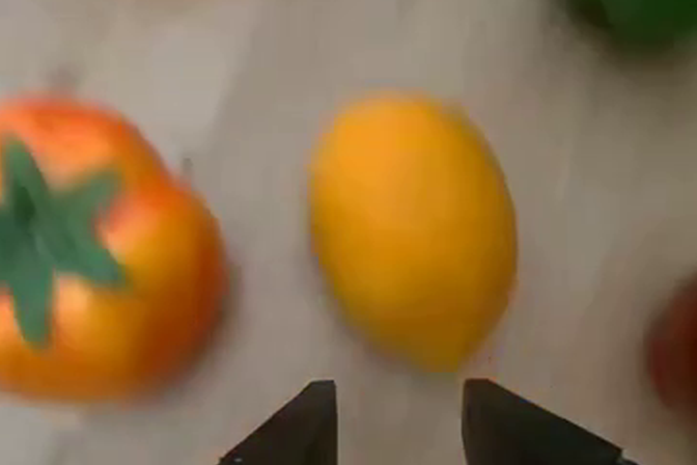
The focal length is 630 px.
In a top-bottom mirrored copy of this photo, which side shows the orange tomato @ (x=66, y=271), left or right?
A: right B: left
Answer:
B
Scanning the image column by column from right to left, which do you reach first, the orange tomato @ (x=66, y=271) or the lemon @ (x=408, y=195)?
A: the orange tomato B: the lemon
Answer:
B
